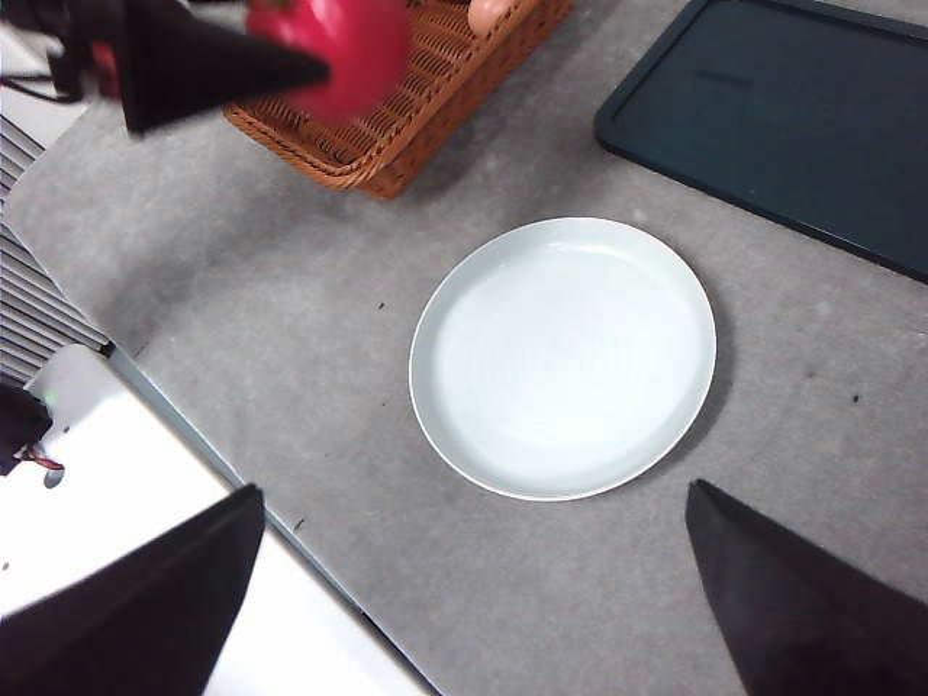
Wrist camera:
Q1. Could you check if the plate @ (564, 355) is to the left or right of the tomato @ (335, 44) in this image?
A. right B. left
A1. A

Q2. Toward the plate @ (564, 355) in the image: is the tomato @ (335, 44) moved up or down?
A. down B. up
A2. A

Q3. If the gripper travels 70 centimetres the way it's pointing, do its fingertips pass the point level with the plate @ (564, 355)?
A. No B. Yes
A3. B

